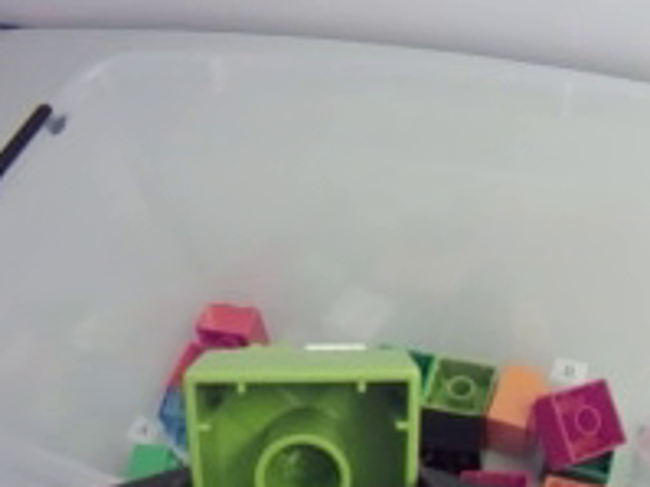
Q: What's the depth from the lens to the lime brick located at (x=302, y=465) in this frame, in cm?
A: 10.2 centimeters
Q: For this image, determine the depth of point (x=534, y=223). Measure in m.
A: 0.392 meters
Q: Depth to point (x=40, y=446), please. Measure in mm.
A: 401 millimeters
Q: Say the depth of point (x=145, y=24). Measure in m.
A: 0.724 meters
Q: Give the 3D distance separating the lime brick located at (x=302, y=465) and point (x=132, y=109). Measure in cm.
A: 26.0 centimeters
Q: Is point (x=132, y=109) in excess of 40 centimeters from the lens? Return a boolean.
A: False
